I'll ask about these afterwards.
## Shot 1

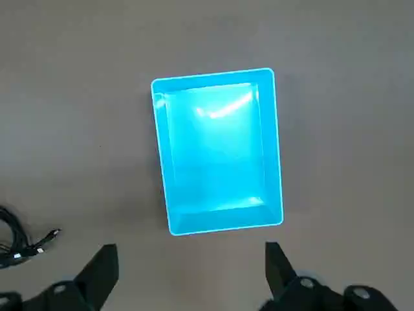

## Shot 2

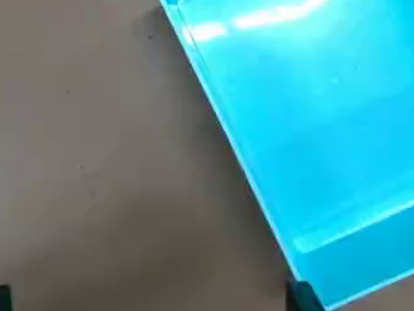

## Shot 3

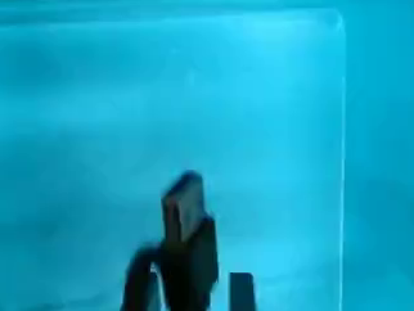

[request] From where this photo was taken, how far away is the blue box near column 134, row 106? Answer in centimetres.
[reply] 25.2
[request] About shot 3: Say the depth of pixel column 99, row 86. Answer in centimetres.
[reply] 24.9
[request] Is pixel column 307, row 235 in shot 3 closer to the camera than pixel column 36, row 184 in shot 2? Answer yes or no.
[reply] Yes.
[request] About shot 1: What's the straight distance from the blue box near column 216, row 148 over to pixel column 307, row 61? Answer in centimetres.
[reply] 29.4
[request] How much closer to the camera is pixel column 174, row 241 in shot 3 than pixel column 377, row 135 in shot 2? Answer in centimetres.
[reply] 33.1
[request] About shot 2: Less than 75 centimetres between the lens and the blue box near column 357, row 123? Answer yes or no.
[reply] Yes.
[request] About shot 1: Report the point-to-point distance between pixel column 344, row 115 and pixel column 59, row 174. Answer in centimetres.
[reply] 70.3
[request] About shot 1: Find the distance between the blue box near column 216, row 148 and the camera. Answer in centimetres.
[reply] 60.2
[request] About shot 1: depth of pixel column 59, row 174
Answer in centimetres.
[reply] 60.5
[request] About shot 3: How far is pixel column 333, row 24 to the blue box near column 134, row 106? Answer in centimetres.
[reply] 10.8
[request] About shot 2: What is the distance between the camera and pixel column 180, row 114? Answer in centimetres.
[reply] 48.3
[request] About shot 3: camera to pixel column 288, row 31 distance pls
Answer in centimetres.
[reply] 24.3
